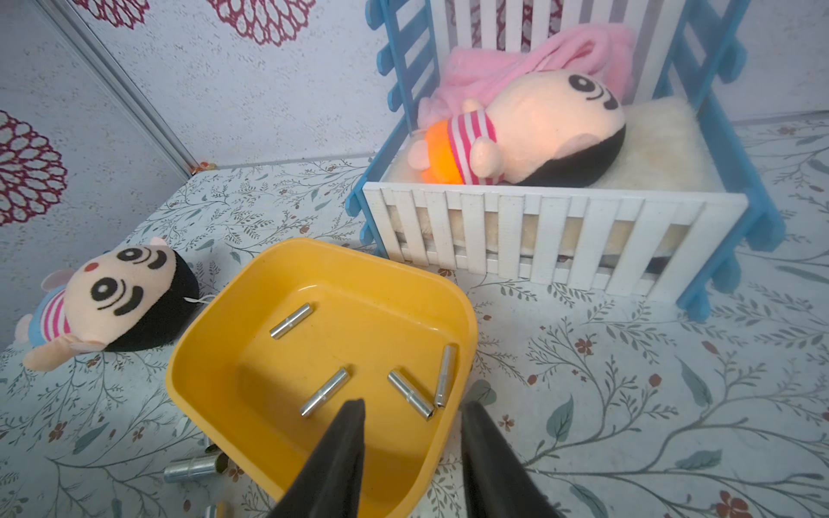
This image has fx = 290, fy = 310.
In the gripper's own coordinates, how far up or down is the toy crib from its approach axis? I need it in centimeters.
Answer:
up 2.5 centimeters
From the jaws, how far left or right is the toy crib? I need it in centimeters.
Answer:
right 19.5 centimeters
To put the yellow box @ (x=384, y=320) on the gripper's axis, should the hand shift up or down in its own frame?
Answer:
down
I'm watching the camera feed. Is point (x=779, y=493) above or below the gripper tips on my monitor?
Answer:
below
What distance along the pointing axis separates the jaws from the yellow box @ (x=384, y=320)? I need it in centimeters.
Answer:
around 17.4 centimeters
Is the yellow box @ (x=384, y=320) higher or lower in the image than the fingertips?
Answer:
higher
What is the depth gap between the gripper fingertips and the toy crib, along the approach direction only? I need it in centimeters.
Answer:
around 11.2 centimeters
